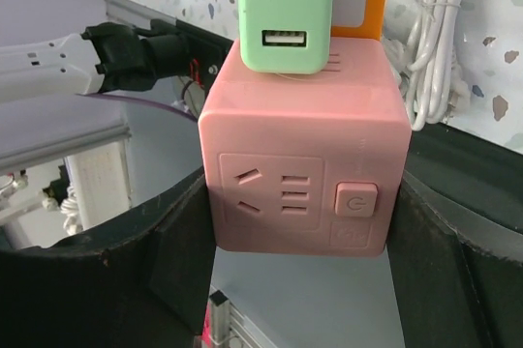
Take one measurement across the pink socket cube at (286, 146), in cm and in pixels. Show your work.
Real size ≈ 5.7 cm
Opposite edges: (202, 146), (407, 146)
Apparent size = 407 − 202 = 205 px
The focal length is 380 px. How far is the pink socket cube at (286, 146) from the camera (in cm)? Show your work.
Depth = focal length × real size ÷ apparent size = 380 × 5.7 ÷ 205 = 10.6 cm
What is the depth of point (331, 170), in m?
0.109
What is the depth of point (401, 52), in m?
0.313
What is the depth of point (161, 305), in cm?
8.3
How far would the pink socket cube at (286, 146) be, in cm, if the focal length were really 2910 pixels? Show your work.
Depth = focal length × real size ÷ apparent size = 2910 × 5.7 ÷ 205 = 80.9 cm
